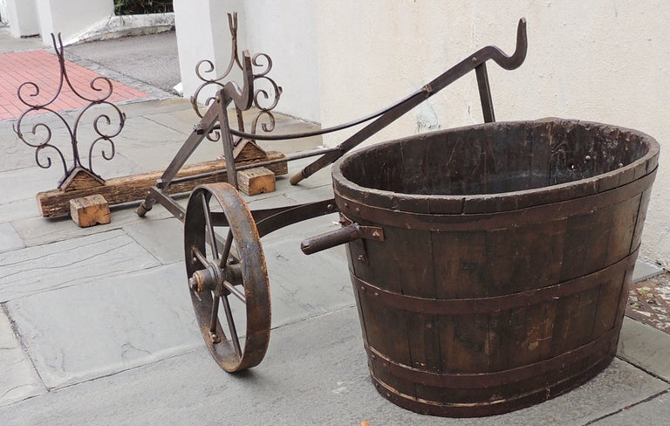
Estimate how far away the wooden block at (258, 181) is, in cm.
527.7
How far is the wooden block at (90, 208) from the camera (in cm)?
480.9
